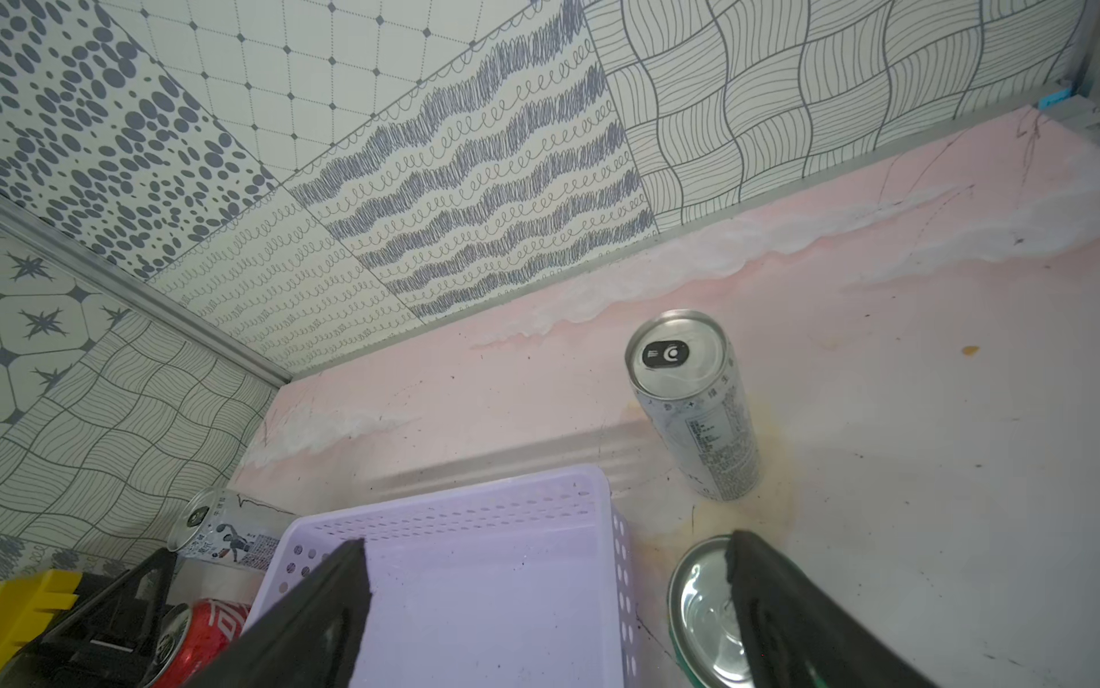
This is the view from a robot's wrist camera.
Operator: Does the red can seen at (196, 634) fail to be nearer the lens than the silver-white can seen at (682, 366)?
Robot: yes
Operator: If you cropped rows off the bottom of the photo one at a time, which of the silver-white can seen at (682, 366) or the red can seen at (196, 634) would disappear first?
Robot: the red can
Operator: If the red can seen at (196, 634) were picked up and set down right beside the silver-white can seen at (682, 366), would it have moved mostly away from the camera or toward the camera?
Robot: toward the camera
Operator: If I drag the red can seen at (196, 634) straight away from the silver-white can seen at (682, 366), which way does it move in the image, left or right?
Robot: left
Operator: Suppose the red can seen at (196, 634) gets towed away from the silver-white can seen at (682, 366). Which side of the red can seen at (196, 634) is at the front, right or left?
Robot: left
